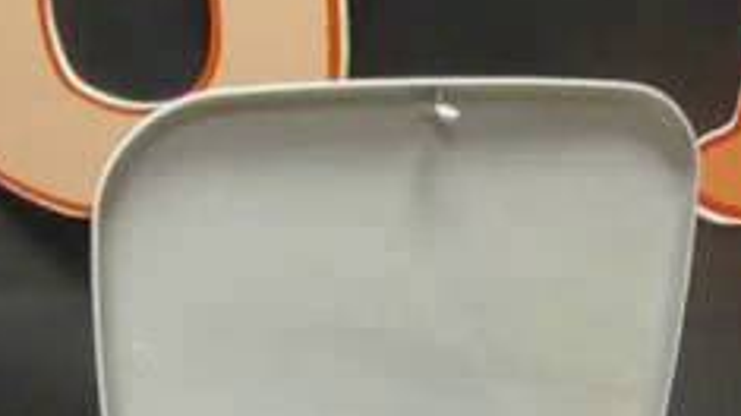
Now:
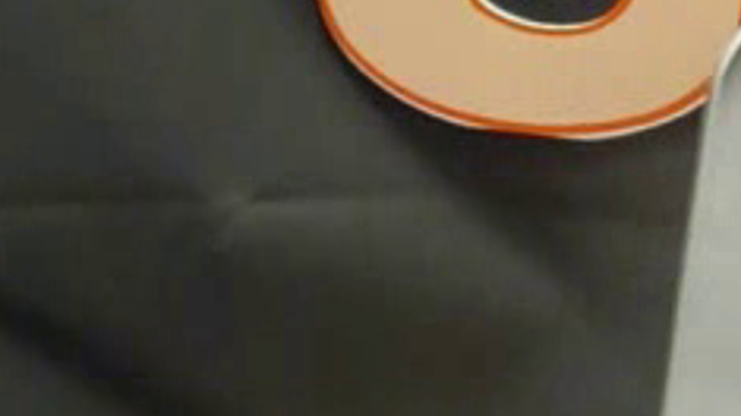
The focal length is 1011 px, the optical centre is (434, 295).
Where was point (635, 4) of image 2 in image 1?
[217, 74]
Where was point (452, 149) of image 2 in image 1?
[63, 238]
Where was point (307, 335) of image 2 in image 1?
out of view
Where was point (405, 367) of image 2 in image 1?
out of view
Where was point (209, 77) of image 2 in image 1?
out of view
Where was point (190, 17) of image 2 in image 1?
out of view
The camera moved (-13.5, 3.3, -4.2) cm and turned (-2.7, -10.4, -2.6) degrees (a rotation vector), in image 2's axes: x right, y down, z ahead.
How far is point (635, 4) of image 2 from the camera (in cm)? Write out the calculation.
In image 1: (217, 74)
Lens distortion: too large to triangulate
Estimated depth ~ 58.3 cm
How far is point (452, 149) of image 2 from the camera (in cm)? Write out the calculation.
In image 1: (63, 238)
Lens distortion: too large to triangulate
Estimated depth ~ 67.9 cm
